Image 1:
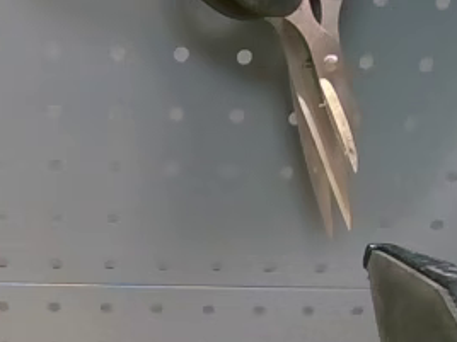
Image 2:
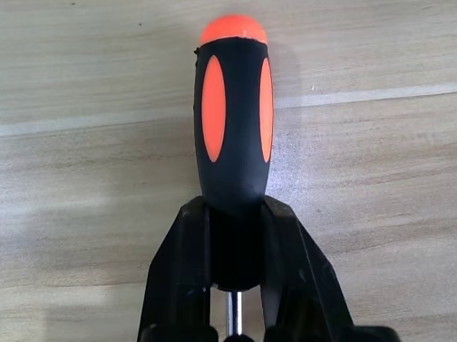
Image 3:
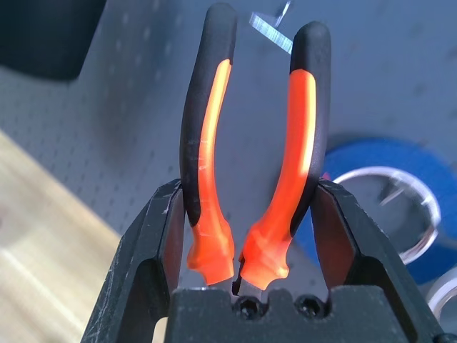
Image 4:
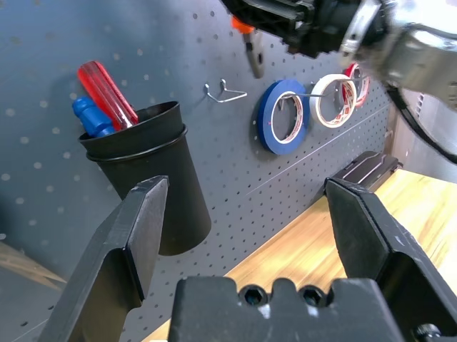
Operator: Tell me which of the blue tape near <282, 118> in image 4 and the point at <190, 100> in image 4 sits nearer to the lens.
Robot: point at <190, 100> in image 4
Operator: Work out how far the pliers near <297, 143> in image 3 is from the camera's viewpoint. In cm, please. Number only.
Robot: 11.5
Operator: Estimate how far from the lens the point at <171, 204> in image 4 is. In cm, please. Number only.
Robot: 22.0
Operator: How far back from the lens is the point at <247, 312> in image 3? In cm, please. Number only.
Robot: 6.7
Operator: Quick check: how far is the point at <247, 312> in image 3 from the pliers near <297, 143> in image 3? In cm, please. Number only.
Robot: 7.0
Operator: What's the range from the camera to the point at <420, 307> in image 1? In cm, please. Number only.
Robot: 10.5
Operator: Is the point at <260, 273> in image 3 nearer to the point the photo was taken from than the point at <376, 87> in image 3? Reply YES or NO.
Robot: YES.
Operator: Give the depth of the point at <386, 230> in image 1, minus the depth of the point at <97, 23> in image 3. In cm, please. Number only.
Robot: 12.4
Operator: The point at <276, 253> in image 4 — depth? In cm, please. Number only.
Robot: 48.9
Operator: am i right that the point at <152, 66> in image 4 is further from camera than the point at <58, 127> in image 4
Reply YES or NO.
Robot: YES.
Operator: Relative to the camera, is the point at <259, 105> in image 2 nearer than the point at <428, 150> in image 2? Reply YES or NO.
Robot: YES.
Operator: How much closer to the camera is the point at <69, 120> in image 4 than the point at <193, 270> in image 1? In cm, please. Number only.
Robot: 4.8
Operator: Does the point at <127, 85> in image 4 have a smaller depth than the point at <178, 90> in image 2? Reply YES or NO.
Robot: NO.
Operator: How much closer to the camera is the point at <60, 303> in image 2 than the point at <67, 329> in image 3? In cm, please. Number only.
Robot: 14.2
